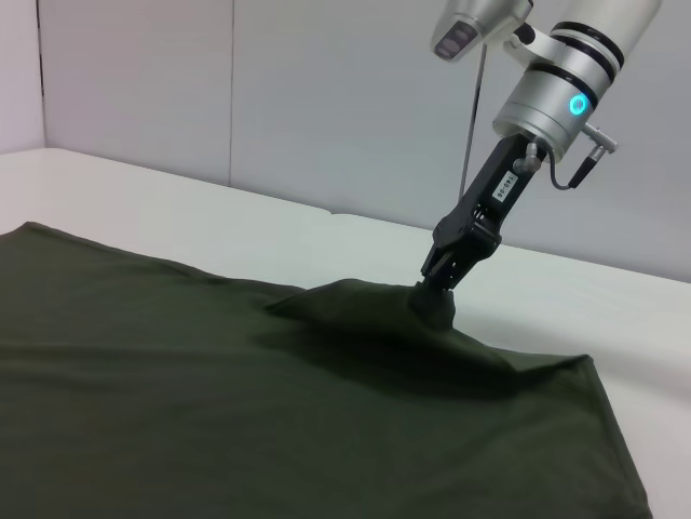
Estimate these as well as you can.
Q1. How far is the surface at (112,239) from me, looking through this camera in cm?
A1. 75.6

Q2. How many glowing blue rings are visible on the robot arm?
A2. There is one glowing blue ring.

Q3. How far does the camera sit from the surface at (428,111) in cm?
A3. 86.5

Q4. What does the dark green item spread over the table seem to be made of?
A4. Fabric

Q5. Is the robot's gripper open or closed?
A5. The gripper is closed, pinching a fold of the dark material.

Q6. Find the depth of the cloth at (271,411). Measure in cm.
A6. 45.9

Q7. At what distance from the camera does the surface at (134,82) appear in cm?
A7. 103.8

